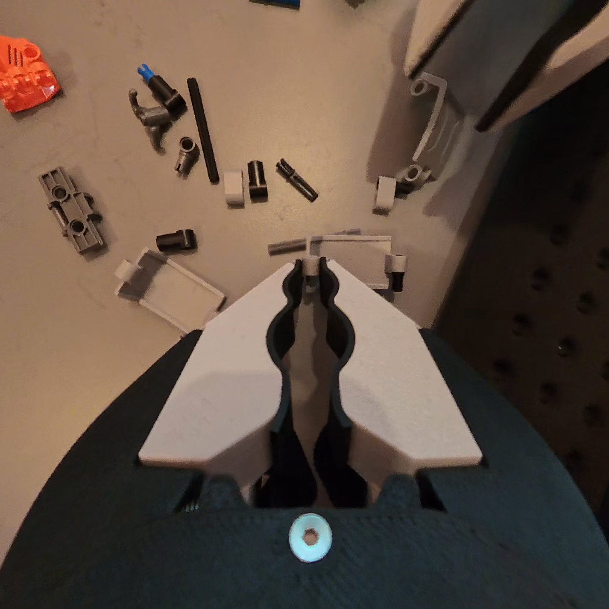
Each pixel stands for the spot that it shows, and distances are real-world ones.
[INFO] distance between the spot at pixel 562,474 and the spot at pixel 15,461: 203 millimetres.
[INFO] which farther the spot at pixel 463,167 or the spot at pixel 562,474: The spot at pixel 463,167.
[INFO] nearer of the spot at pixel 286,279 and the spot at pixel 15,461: The spot at pixel 286,279.
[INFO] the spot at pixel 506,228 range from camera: 150 millimetres.
